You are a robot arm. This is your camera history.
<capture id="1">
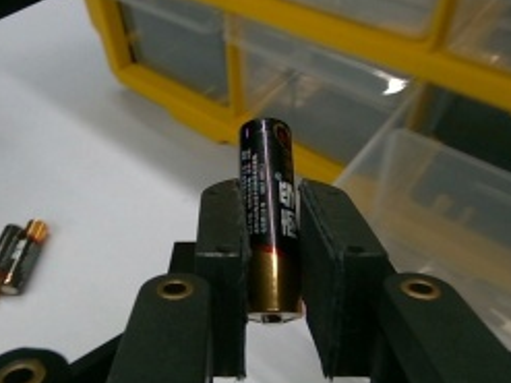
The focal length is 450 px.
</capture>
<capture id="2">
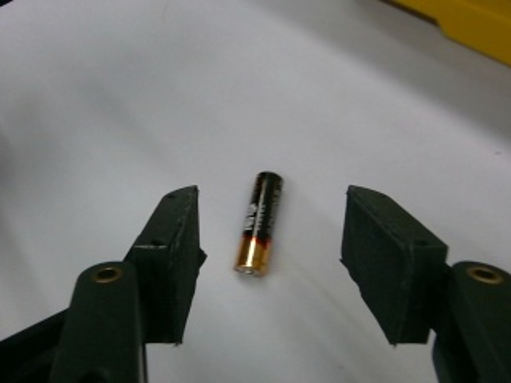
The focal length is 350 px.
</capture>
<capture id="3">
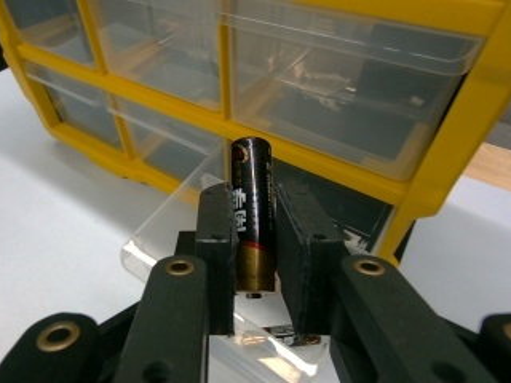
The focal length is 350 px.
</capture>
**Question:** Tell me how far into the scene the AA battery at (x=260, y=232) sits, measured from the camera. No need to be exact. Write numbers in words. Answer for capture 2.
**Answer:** Fifteen centimetres

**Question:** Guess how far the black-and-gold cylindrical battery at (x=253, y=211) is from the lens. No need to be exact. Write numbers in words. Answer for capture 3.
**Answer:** Nine centimetres

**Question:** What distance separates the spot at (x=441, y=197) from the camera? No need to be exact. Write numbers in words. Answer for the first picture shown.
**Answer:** Twenty-one centimetres

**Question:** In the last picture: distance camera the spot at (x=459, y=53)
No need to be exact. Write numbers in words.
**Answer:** Fourteen centimetres

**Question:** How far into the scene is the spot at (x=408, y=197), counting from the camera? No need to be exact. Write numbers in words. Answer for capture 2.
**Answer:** Seventeen centimetres

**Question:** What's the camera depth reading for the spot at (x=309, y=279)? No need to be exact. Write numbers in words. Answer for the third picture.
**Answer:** Seven centimetres

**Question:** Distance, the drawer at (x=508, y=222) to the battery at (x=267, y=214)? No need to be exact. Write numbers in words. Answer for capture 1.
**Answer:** Fourteen centimetres

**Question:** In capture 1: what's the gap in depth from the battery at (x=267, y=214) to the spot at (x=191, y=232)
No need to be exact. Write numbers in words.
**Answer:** Nineteen centimetres

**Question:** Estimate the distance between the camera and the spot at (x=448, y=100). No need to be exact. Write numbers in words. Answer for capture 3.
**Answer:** Sixteen centimetres

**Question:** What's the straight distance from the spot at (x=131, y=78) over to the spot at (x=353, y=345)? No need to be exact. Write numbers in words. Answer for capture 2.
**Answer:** Twenty-one centimetres

